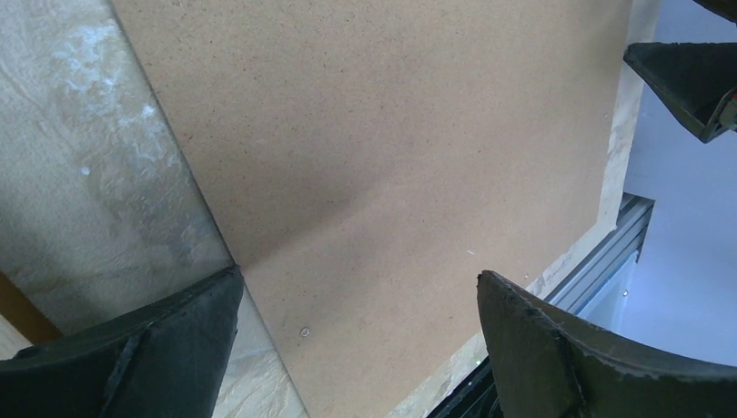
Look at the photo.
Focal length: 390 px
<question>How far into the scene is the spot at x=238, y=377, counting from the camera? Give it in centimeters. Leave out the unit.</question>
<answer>17.0</answer>
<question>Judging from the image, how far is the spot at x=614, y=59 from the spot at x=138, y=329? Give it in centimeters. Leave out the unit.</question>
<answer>33.3</answer>
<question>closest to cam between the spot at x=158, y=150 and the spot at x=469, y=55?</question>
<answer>spot at x=158, y=150</answer>
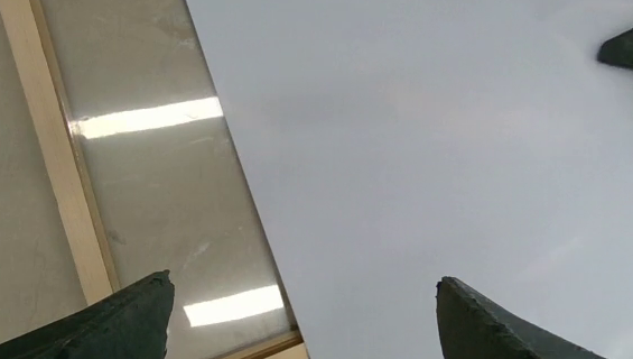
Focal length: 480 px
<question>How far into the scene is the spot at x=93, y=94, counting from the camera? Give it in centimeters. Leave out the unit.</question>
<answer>29.0</answer>
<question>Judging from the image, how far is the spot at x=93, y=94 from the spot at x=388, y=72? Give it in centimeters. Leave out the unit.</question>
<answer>19.2</answer>
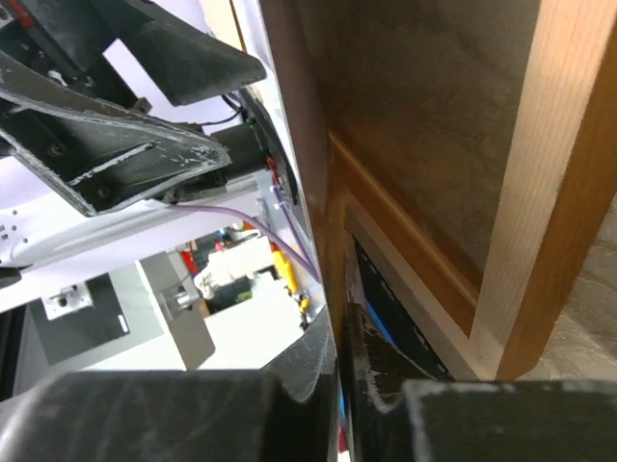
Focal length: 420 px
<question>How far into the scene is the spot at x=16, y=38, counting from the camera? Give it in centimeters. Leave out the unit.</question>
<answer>23.2</answer>
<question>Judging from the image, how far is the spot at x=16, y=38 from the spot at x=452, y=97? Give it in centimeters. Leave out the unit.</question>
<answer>22.7</answer>
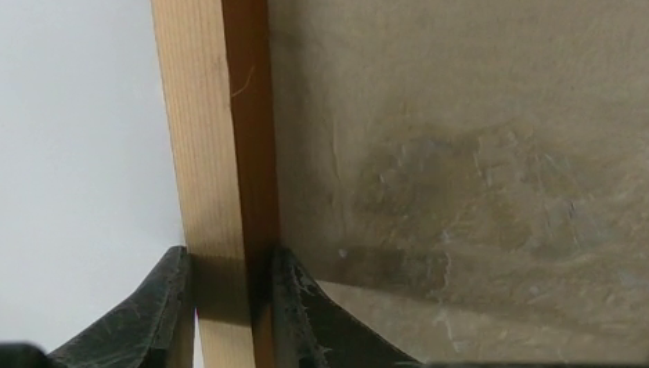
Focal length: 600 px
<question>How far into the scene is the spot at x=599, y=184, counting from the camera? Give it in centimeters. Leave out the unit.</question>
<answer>11.8</answer>
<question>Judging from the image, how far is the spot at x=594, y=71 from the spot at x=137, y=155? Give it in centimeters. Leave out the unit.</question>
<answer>10.3</answer>
